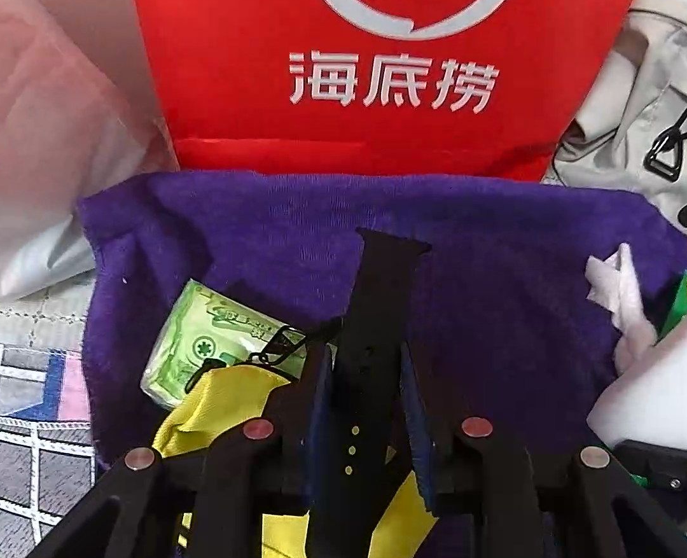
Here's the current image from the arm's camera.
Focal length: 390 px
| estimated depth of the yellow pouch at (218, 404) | 4.6 inches |
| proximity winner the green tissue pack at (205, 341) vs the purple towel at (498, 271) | The green tissue pack |
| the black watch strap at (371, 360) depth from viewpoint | 4.8 inches |
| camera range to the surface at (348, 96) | 6.4 inches |
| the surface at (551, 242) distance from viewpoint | 8.7 inches |
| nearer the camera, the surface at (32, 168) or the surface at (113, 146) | The surface at (32, 168) |
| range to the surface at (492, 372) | 7.3 inches |
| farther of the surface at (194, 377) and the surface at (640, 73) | The surface at (640, 73) |
